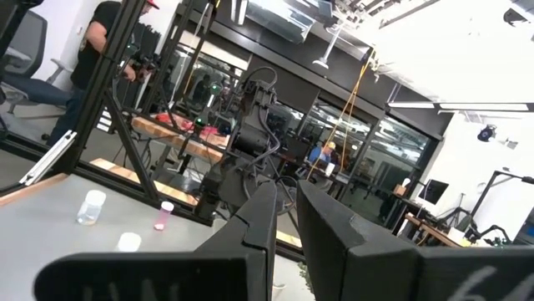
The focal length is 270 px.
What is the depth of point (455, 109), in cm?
455.0
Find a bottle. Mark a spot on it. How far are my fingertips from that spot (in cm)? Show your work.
Where the fingertips would meet: at (291, 193), depth ~ 10.9 cm
Bottle: at (95, 197), depth ~ 51.5 cm
Forward = object depth - fingertip depth = 51.5 - 10.9 = 40.6 cm
Right of the fingertips ~ -33.7 cm
Down from the fingertips ~ 7.8 cm
Total distance = sqrt(forward**2 + right**2 + down**2) = sqrt(40.6**2 + (-33.7)**2 + 7.8**2) = 53.3 cm
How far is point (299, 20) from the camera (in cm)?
394.6
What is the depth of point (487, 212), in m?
3.484
